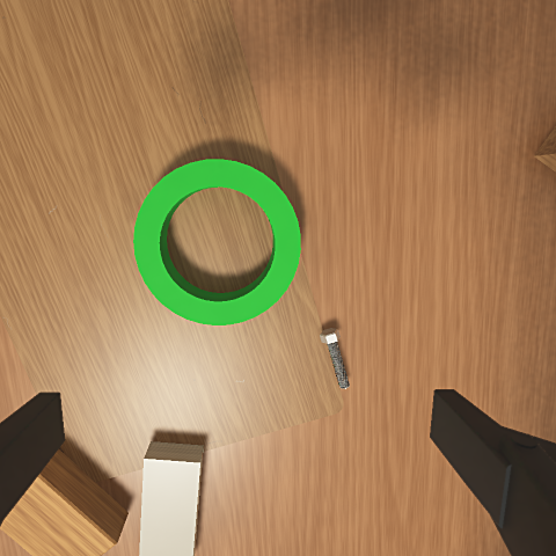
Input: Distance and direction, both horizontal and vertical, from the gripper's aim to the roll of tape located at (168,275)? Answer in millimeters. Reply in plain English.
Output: Approximately 53 mm to the left and 10 mm up.
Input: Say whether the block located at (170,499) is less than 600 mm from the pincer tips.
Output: yes
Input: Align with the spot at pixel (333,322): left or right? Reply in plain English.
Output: Confirmed: right.
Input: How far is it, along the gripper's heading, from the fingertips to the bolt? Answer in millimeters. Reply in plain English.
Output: I'd say 176 mm.
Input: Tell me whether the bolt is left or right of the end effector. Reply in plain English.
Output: The bolt? right.
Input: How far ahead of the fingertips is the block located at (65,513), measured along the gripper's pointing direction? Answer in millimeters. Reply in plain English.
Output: 155 mm from the fingertips.
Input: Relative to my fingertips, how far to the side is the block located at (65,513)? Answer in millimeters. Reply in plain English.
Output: Best guess: 135 mm to the left.
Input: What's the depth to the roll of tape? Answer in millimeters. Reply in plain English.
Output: Depth: 268 mm.
